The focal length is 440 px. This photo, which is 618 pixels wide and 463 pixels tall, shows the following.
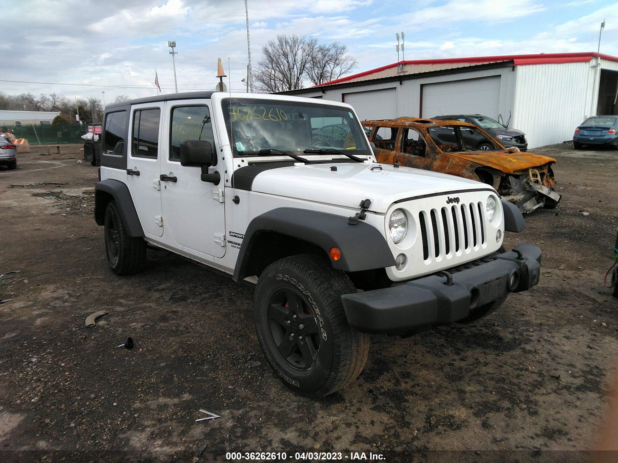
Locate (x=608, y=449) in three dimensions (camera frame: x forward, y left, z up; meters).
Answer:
(2.32, -1.57, -1.14)

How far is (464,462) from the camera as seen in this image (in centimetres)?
224

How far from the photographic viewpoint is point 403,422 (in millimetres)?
2561

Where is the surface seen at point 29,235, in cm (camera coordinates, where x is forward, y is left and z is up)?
(720, 453, -6)

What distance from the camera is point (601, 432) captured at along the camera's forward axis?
2449 mm

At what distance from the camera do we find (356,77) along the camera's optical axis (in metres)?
29.1

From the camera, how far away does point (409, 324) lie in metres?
2.25

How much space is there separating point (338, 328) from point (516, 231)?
169 cm

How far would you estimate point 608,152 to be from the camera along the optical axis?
17625 millimetres

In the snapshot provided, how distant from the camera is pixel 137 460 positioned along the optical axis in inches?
89.4

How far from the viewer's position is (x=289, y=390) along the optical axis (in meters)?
2.86

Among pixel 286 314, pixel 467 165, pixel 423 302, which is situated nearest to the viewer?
pixel 423 302

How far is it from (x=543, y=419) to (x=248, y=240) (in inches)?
81.2

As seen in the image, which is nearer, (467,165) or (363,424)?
(363,424)

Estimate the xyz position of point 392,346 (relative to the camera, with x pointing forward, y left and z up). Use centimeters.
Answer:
(346, -65, -89)

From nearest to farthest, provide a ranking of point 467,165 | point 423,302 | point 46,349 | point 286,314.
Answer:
point 423,302, point 286,314, point 46,349, point 467,165

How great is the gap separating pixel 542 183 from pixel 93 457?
308 inches

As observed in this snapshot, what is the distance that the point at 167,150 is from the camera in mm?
3977

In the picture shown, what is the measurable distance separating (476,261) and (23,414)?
2.95m

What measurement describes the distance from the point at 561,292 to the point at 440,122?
15.6 ft

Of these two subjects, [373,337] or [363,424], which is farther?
[373,337]

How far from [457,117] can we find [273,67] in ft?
139
